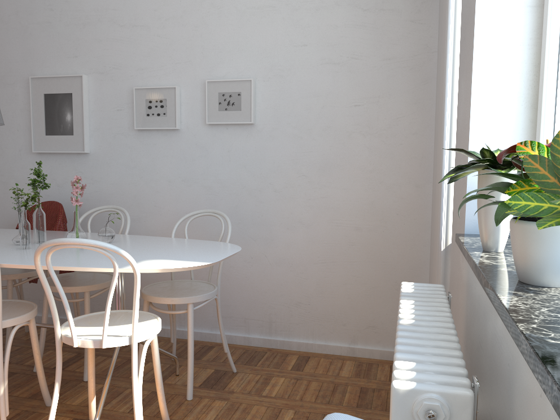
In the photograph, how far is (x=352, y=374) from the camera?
284 centimetres

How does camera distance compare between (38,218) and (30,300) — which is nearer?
(38,218)

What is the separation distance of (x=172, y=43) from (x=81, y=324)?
196cm

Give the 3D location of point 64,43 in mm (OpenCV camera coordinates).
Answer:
(-1479, -1141, 3464)

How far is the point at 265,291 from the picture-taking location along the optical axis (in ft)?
10.6

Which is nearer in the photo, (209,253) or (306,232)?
(209,253)

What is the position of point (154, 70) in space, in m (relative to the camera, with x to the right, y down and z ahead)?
(-0.82, -0.92, 3.31)

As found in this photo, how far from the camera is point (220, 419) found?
232cm

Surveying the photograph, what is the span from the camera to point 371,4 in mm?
2931

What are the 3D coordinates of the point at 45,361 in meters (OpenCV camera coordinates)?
(-1.40, 0.91, 2.99)

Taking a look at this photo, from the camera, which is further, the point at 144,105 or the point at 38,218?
the point at 144,105

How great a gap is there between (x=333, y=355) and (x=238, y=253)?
2.92ft

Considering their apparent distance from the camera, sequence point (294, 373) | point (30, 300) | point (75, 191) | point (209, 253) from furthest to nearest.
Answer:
point (30, 300) → point (294, 373) → point (75, 191) → point (209, 253)

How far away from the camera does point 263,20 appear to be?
3099 millimetres

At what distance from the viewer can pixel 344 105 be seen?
9.89ft

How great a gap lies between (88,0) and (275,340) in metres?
2.58

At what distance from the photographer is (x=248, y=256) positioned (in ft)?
10.7

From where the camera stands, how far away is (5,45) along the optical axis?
3.59 m

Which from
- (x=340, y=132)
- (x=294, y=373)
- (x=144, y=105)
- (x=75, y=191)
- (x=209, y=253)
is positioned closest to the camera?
(x=209, y=253)

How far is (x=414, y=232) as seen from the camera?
2971 millimetres

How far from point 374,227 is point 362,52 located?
41.0 inches

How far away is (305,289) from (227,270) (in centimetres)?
54

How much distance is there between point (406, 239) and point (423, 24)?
1242mm
